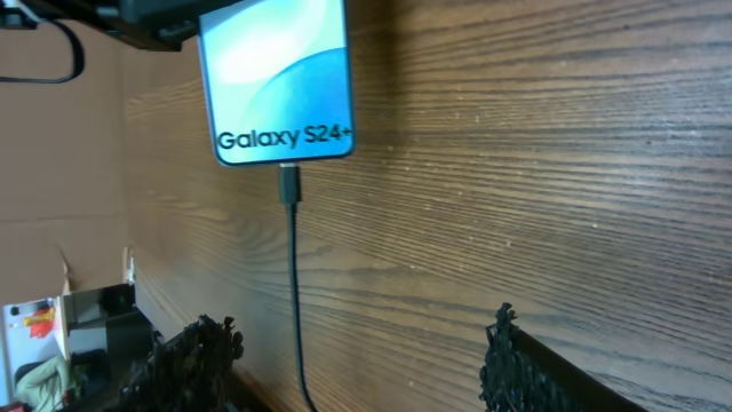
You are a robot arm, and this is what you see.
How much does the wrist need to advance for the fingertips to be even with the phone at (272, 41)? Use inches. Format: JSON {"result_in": 5.3}
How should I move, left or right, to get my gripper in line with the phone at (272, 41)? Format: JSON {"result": "left"}
